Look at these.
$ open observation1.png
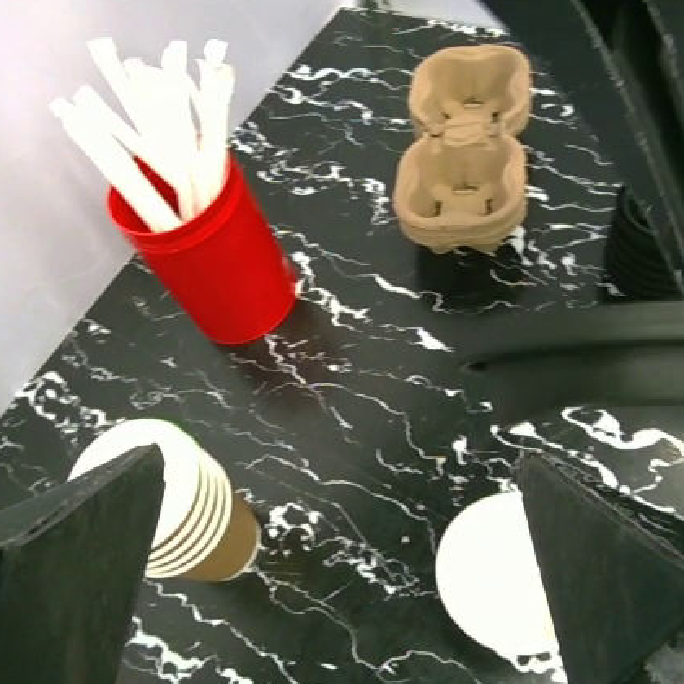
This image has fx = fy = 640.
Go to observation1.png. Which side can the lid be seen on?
right
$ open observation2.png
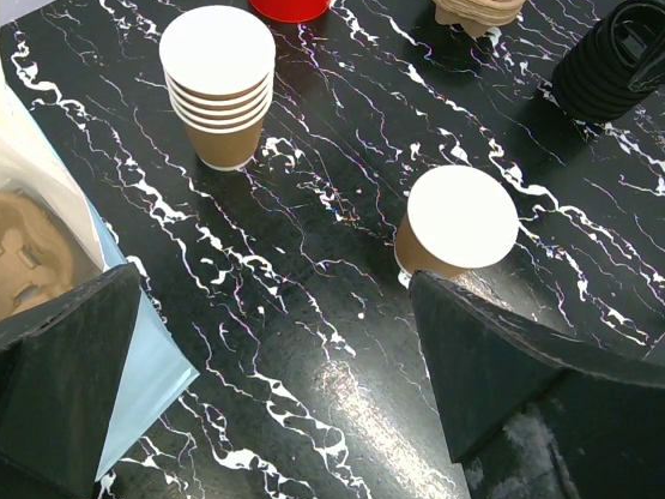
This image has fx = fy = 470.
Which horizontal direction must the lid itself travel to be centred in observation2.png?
right
